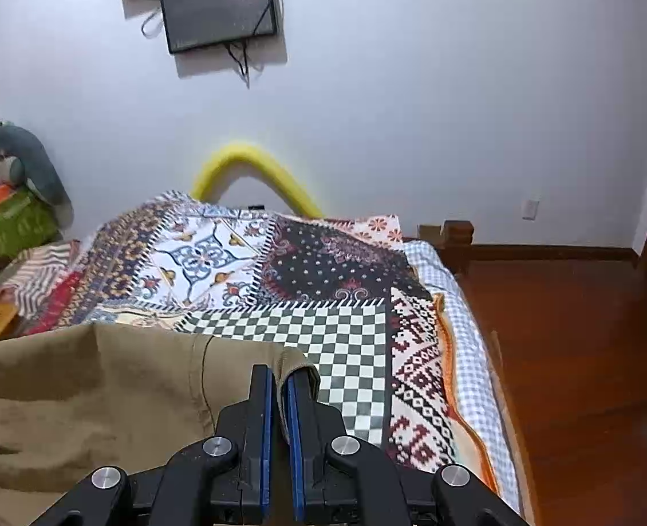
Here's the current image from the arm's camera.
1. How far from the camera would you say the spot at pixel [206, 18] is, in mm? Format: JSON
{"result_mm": 951}
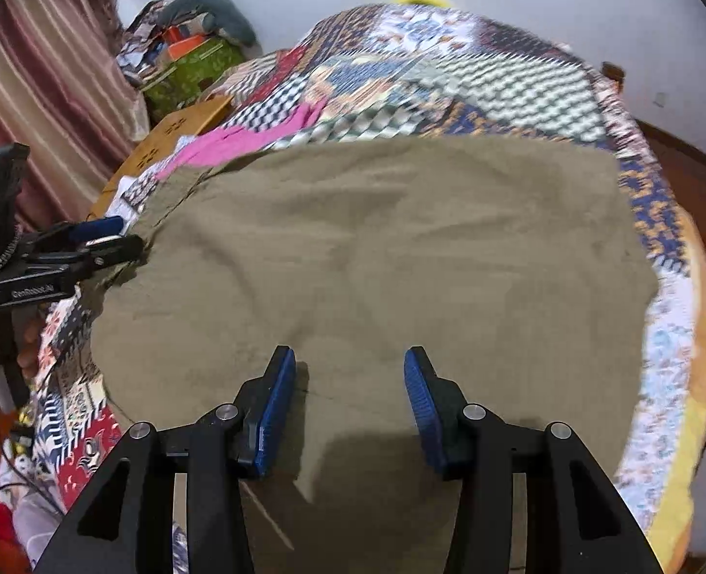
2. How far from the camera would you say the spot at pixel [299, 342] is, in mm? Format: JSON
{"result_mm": 137}
